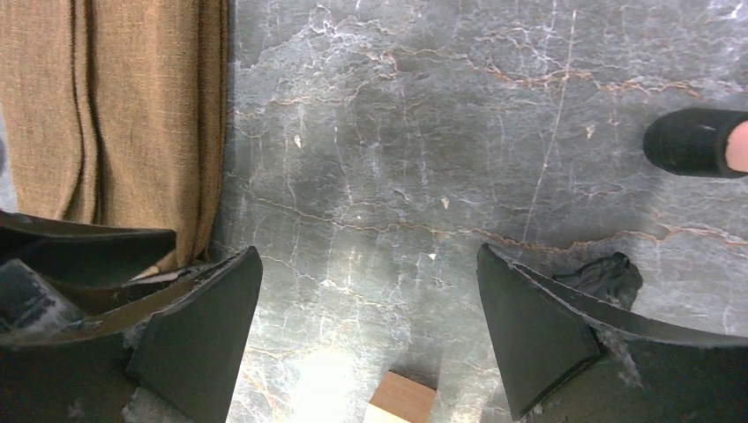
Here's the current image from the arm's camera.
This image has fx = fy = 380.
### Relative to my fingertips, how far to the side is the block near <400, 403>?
1.4 centimeters right

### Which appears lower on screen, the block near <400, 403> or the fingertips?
the block near <400, 403>

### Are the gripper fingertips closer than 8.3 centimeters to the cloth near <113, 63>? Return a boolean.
false

